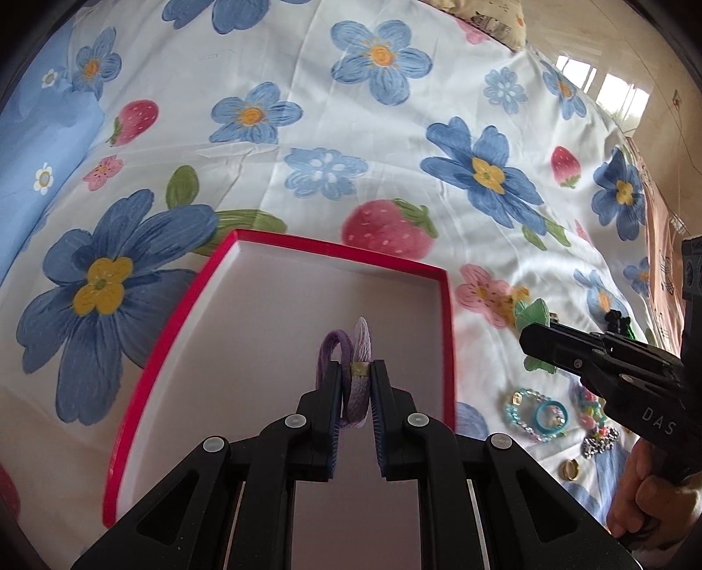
Point [379, 380] appears at a camera distance of 104 mm.
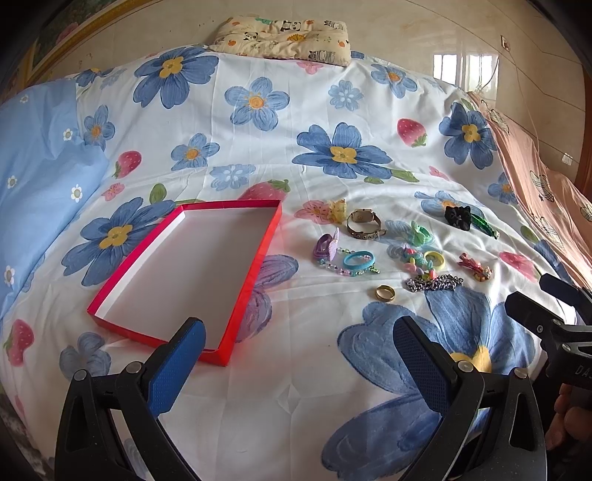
Point [285, 347] appears at a camera distance of 188 mm.
